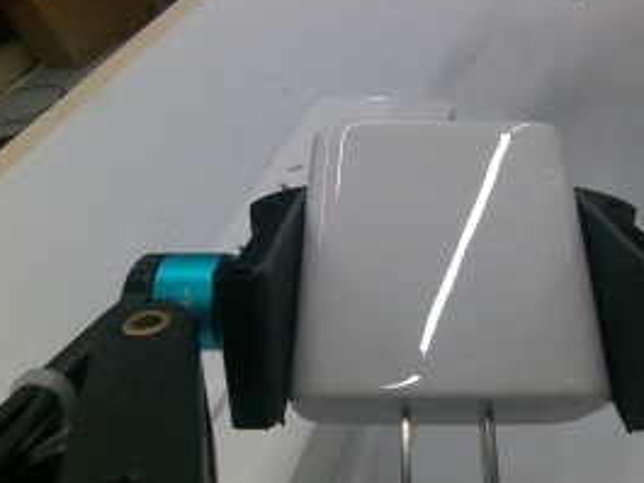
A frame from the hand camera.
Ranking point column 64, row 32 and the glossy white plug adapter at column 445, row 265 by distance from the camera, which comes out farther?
Point column 64, row 32 lies farther out.
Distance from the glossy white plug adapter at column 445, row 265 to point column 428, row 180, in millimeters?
It comes to 14mm.
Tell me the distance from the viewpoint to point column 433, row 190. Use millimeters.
The depth is 78mm.
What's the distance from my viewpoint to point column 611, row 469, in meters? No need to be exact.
Depth: 0.16m.
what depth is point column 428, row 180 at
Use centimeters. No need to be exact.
About 8cm from the camera.
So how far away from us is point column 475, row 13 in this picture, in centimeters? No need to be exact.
Estimated at 39cm.
